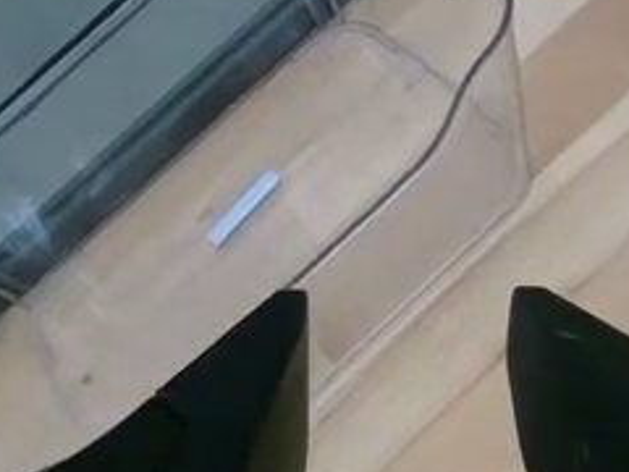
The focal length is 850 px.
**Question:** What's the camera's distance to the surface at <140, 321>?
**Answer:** About 40 cm

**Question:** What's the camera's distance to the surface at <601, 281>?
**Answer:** About 32 cm

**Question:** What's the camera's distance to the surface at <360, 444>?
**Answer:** About 33 cm

